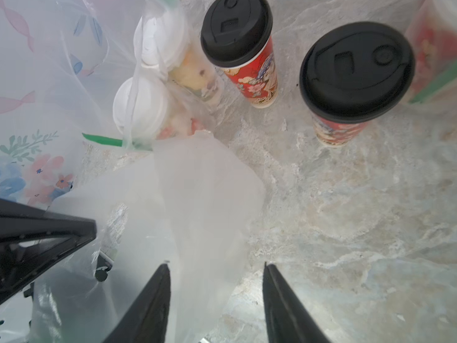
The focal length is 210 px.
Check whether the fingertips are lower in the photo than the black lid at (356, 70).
Yes.
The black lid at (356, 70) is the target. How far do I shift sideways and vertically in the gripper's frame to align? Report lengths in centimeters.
Right 11.5 centimeters and up 7.0 centimeters.
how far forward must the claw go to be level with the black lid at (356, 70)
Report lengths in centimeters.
12.8 centimeters.
